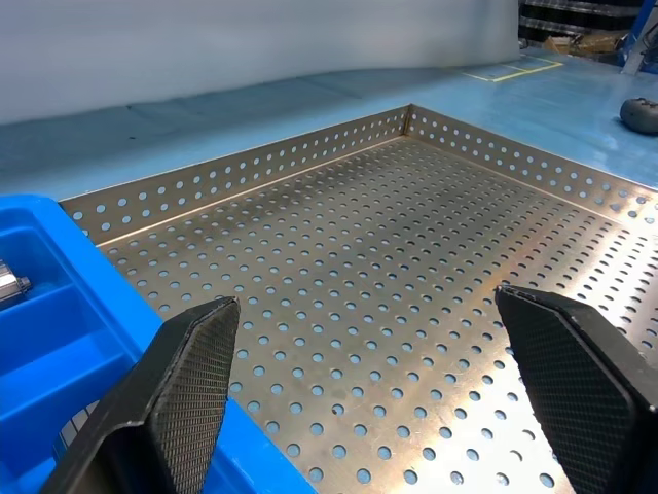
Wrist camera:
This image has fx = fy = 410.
Looking at the point at x=412, y=177 and the point at x=334, y=246, the one further back is the point at x=412, y=177.
The camera is separated from the point at x=455, y=234 by 33.4cm.
The point at x=302, y=328 is at a depth of 23.9cm.
The camera sees the point at x=593, y=418 at a depth of 6.8cm.
From the viewpoint of this photo, the point at x=629, y=71 is 106.2cm away.
The camera is separated from the point at x=579, y=271 by 30.8cm.
